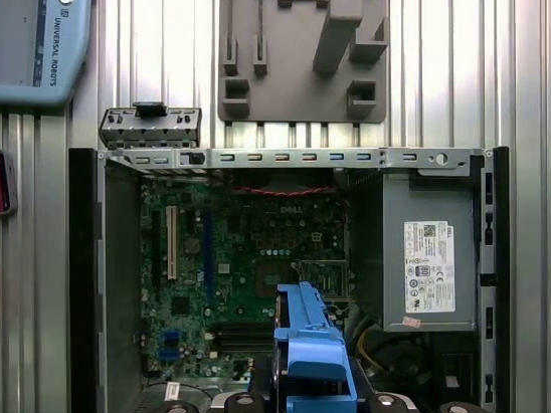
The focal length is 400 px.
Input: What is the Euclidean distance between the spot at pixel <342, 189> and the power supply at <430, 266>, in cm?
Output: approximately 15.4 cm
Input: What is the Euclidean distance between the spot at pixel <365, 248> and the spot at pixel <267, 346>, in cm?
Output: approximately 17.1 cm
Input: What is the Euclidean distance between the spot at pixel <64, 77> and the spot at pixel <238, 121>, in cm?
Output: approximately 20.4 cm
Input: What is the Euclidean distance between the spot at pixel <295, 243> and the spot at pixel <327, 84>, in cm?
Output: approximately 19.8 cm
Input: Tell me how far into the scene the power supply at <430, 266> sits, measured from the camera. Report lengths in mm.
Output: approximately 332 mm
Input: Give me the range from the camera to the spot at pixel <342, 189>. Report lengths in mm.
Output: approximately 459 mm
